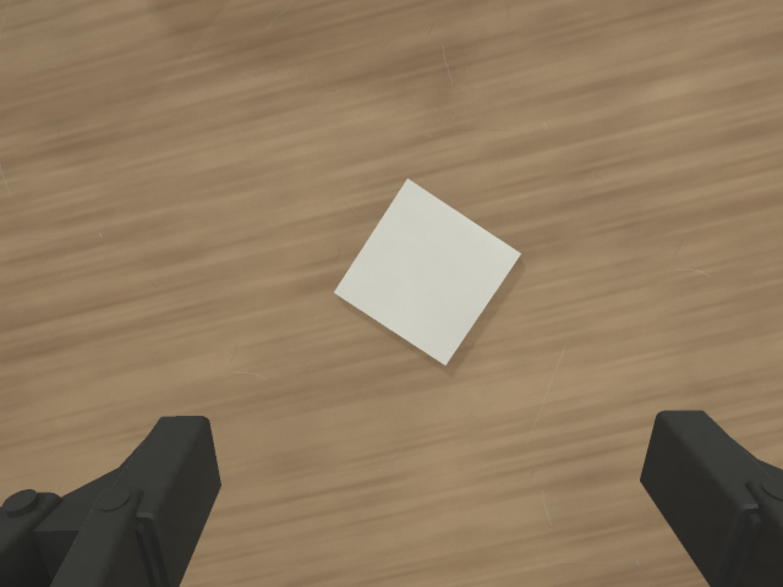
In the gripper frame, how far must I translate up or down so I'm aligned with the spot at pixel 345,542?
Down 122mm
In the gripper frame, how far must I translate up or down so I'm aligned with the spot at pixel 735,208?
Up 26mm
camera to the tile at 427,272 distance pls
208mm
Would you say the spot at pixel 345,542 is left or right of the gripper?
Left
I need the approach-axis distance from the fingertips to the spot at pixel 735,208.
122mm
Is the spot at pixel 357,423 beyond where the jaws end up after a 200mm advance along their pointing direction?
No
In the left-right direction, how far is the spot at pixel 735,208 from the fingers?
Right 144mm
